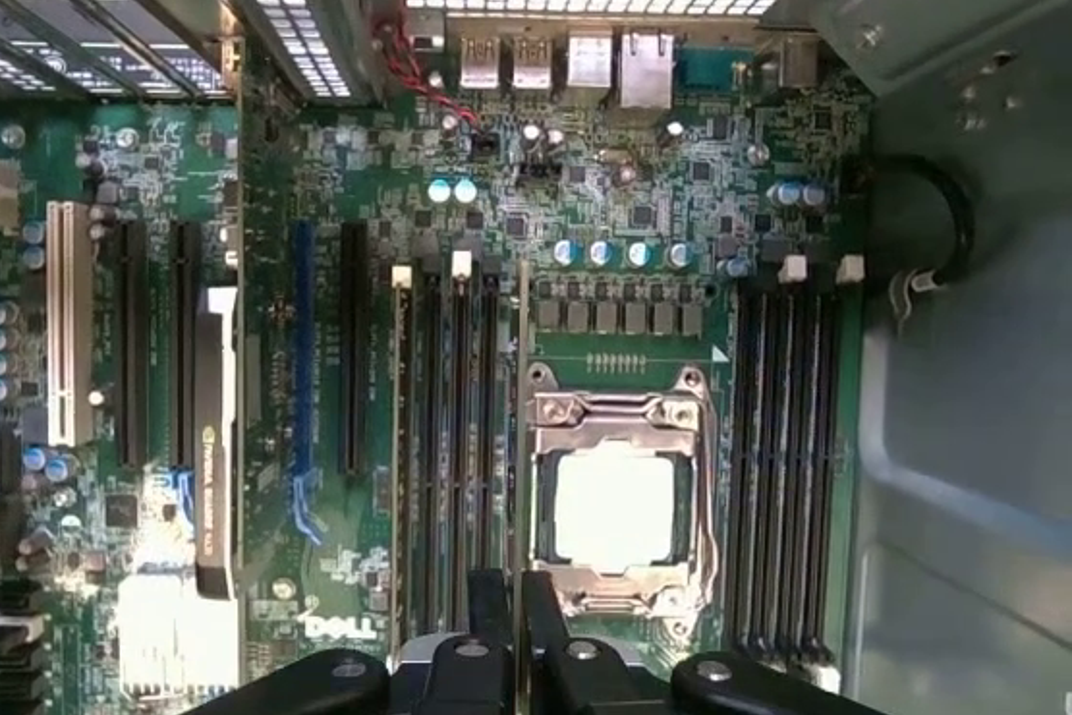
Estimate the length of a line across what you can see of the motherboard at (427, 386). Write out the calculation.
True size ≈ 31.2 cm
Edge pixels: (13, 425), (857, 347)
Size in the image = √((857 - 13)² + (425 - 347)²) = 848 px
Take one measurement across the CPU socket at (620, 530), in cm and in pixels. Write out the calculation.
True size ≈ 8.2 cm
Edge pixels: (619, 393), (622, 614)
Size in the image = √((622 - 619)² + (614 - 393)²) = 221 px
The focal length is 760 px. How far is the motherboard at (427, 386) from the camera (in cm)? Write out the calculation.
Distance from the camera = focal length × true size / size in the image = 760 × 31.2 / 848 = 28.0 cm
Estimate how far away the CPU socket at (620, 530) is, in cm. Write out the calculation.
Distance from the camera = focal length × true size / size in the image = 760 × 8.2 / 221 = 28.2 cm
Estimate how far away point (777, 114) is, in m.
0.275
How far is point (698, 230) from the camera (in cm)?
27.7
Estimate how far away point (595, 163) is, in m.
0.275
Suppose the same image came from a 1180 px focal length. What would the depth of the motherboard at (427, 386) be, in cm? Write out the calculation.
Distance from the camera = focal length × true size / size in the image = 1180 × 31.2 / 848 = 43.4 cm
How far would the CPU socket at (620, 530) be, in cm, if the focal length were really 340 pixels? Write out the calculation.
Distance from the camera = focal length × true size / size in the image = 340 × 8.2 / 221 = 12.6 cm
